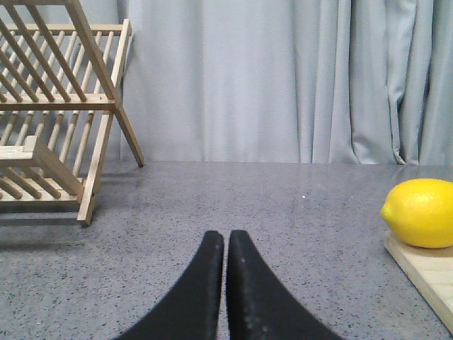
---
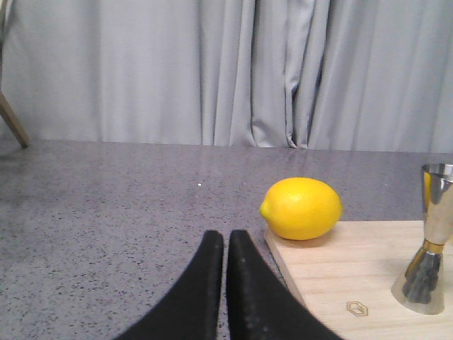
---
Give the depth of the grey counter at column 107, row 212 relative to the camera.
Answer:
43.6 cm.
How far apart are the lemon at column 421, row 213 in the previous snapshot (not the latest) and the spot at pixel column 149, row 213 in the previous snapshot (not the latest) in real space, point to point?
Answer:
About 31.9 cm apart.
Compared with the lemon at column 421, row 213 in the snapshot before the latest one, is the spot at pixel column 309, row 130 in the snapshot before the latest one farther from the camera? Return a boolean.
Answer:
True
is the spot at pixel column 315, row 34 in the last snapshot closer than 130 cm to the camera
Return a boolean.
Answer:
True
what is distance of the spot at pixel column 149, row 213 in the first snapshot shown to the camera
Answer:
I'd estimate 46.9 cm.
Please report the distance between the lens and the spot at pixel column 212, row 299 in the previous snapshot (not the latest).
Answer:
About 7.5 cm from the camera.
